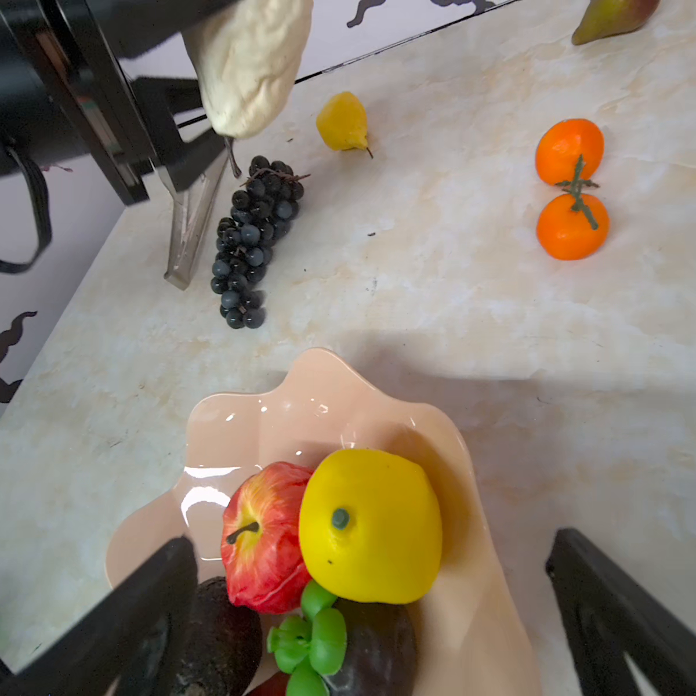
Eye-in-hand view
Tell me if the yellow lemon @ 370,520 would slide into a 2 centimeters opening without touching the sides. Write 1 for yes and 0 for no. 0
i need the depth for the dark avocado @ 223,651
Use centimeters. It's roughly 18.3 centimeters from the lens.
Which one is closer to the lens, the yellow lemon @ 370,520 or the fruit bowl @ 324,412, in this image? That would be the yellow lemon.
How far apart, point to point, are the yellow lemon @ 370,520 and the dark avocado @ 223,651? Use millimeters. Straight line: 104 millimeters.
